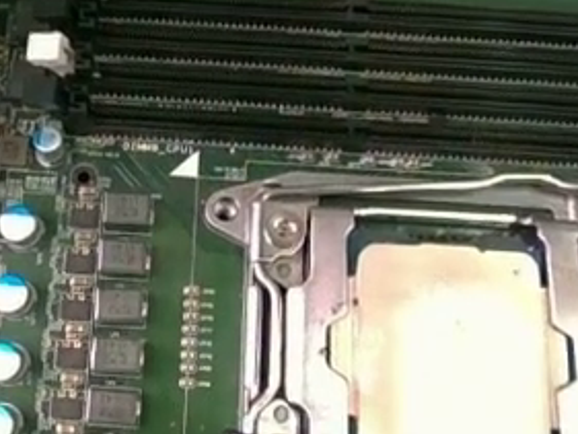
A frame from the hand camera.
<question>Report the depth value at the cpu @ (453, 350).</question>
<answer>7.0 inches</answer>
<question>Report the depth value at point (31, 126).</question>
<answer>7.2 inches</answer>
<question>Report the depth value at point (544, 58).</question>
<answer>8.0 inches</answer>
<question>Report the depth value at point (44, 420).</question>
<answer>6.6 inches</answer>
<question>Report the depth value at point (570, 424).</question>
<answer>7.0 inches</answer>
